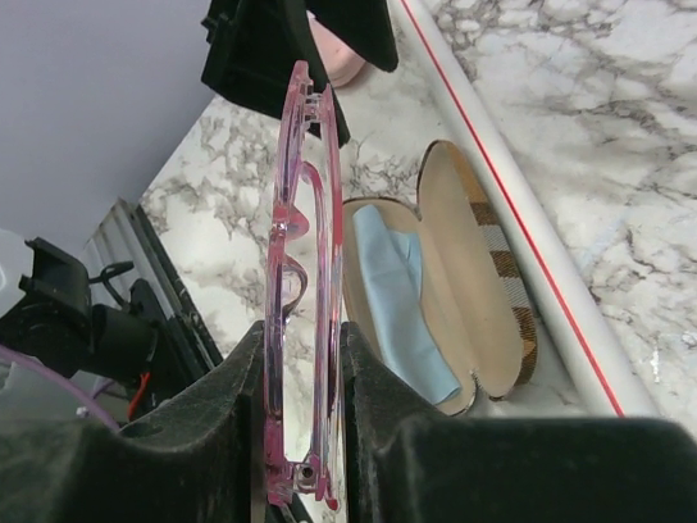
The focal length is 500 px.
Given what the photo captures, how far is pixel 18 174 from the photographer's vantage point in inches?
23.81

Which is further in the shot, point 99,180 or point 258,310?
point 99,180

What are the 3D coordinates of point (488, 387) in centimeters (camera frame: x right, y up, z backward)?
(7.2, -6.5, -25.9)

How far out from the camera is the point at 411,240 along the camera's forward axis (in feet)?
1.094

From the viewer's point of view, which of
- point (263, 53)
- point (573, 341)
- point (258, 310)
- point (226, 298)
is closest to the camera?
point (573, 341)

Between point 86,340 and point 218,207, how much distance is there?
0.609 feet

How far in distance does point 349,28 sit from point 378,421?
31.0 cm

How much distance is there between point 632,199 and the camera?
268 mm

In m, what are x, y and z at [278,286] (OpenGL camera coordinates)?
(-0.019, -0.007, -0.135)

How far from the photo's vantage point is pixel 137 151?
0.667 metres

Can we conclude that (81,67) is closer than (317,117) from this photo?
No

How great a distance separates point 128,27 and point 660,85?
565 mm

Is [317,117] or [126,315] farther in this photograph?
[126,315]

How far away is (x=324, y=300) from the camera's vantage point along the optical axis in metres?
0.133

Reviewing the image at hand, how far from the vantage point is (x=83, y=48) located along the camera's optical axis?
0.577 metres

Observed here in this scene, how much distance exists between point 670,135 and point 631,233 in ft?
0.194

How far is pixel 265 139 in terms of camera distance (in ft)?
1.699

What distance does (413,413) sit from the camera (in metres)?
0.081

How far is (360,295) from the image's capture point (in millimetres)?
301

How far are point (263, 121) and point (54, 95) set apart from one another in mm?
268

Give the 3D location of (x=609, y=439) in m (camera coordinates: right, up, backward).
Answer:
(0.017, -0.011, -0.032)

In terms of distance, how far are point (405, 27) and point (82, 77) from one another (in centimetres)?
40.9

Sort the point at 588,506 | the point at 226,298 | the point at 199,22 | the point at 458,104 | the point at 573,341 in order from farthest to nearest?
the point at 199,22 → the point at 226,298 → the point at 458,104 → the point at 573,341 → the point at 588,506
